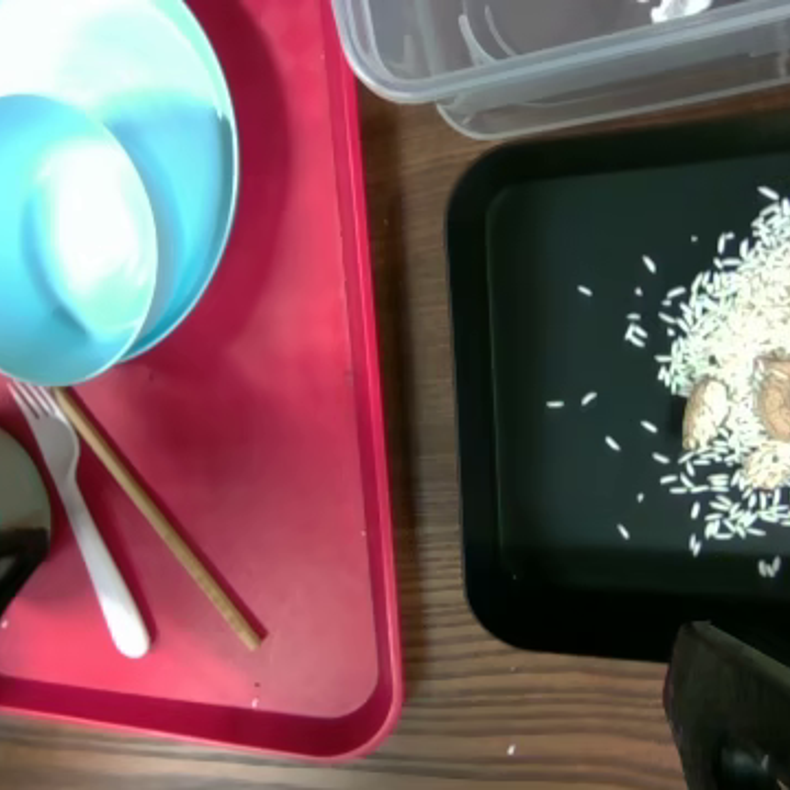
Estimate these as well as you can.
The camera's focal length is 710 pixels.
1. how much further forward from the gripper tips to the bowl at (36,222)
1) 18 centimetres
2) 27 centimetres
2
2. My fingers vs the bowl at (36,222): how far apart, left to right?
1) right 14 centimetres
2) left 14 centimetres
2
